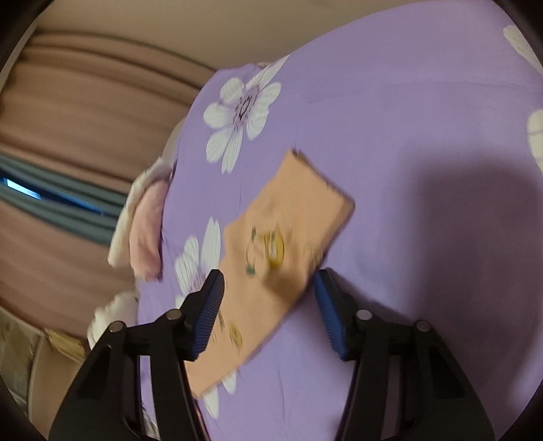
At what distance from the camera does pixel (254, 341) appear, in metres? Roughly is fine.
0.17
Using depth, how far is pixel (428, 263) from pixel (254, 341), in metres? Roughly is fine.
0.16
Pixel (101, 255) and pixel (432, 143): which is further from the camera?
pixel (101, 255)
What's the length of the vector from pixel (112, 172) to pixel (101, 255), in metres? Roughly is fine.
0.58
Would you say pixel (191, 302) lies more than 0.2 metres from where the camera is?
nope
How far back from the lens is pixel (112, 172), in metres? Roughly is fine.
0.94
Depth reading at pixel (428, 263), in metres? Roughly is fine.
0.08
